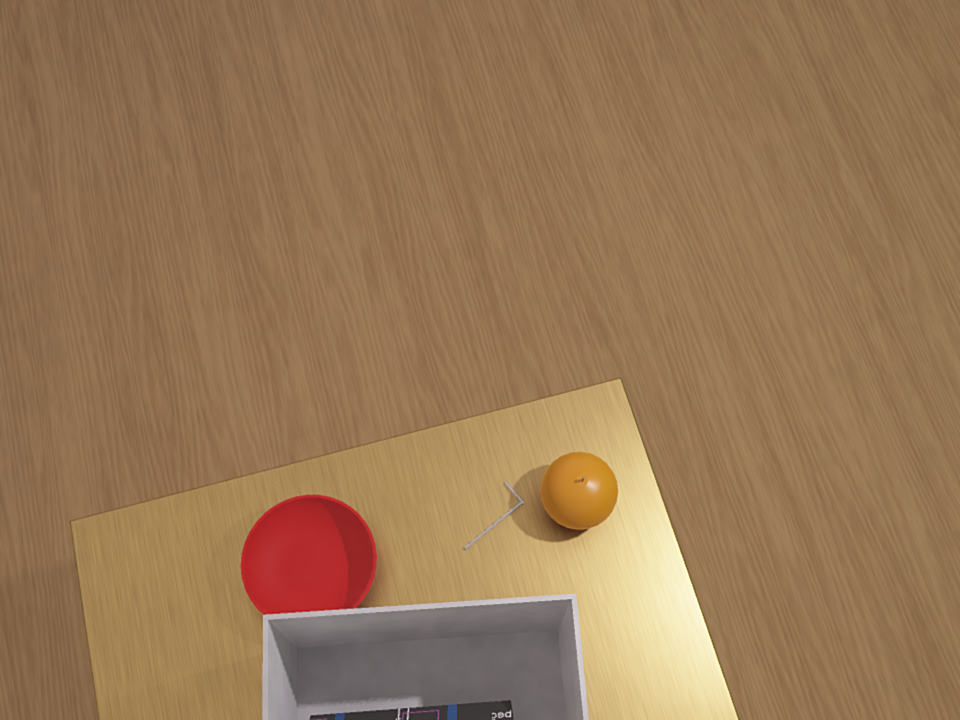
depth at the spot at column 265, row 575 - 111.7 centimeters
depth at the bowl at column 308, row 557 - 112.9 centimeters
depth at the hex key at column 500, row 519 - 114.5 centimeters
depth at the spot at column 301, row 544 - 113.4 centimeters
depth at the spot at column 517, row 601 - 94.9 centimeters
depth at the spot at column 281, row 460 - 213.1 centimeters
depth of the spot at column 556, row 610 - 99.8 centimeters
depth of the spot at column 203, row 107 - 242.2 centimeters
